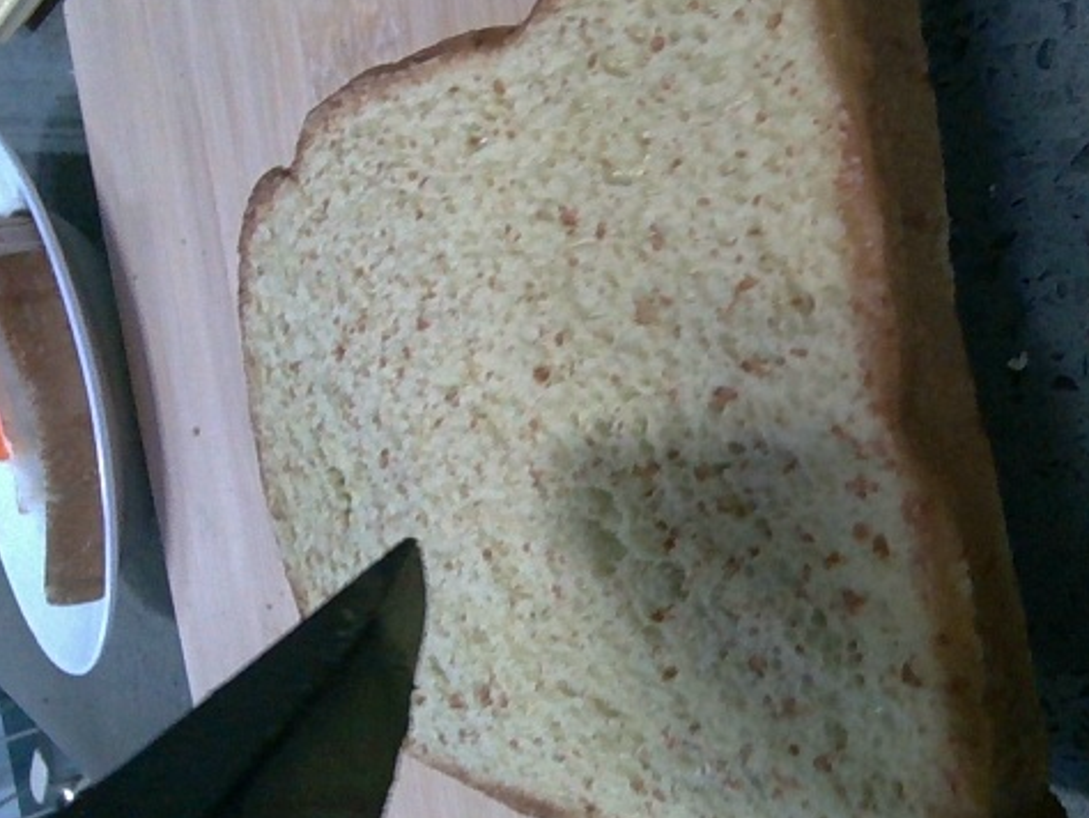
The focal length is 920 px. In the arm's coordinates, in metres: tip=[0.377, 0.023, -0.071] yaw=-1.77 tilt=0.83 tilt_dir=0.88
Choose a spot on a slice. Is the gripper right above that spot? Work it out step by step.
Slice: at (600, 309)
Going straight down, the gripper lands at: (752, 565)
Offset right in the picture ≈ -0.020 m
Offset up in the picture ≈ 0.027 m
Picture right, in the arm's axes = (cos(yaw), sin(yaw)) = (cos(-1.77), sin(-1.77)) = (-0.198, -0.980)
Picture up, in the arm's axes = (-sin(yaw), cos(yaw)) = (0.980, -0.198)
Move = offset right × picture right + offset up × picture up = -0.020 × (-0.198, -0.980) + 0.027 × (0.980, -0.198) = (0.030, 0.014) m
Goal = tip + move = (0.377, 0.023) + (0.030, 0.014) = (0.407, 0.037) m
Distance to move = √(0.030² + 0.014²) = 0.033 m
Lined up (within 0.02 m)? 0.033 ≥ 0.02, so no
